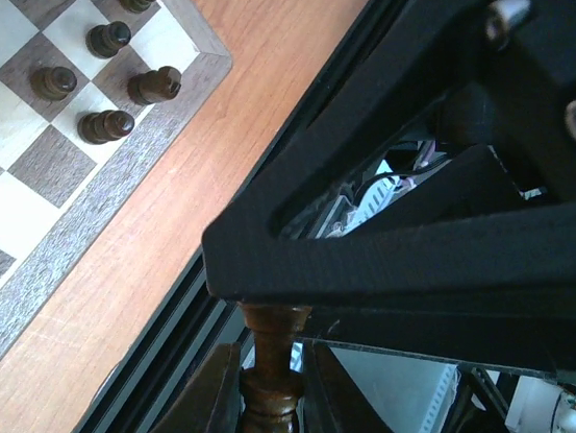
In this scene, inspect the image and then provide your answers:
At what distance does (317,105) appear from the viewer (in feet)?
1.231

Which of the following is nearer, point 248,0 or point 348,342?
point 348,342

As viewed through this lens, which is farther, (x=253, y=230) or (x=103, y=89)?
(x=103, y=89)

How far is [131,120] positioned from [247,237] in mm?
133

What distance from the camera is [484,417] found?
879mm

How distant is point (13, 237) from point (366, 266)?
0.192 metres

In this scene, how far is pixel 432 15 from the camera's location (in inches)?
2.66

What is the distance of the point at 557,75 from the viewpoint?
59 millimetres

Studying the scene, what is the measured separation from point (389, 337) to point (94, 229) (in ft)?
0.577

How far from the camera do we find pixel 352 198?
0.415 m

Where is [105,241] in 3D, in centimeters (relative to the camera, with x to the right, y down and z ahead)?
(-11.2, 1.5, 24.5)

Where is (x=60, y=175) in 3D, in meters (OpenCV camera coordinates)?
(-0.115, -0.021, 0.201)

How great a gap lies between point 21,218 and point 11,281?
0.031 meters

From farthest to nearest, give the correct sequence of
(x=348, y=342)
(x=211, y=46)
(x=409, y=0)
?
(x=409, y=0)
(x=211, y=46)
(x=348, y=342)

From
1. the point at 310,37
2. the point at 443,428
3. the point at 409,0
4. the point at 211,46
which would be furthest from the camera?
the point at 443,428

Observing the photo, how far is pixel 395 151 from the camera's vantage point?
473 millimetres

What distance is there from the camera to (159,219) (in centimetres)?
26.9

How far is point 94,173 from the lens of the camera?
0.213 meters

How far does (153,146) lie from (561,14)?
21.2 centimetres

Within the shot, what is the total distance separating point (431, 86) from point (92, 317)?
0.240 m

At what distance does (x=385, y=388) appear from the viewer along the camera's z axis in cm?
51.4

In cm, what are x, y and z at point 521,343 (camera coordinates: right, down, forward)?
(5.3, 2.9, 9.4)
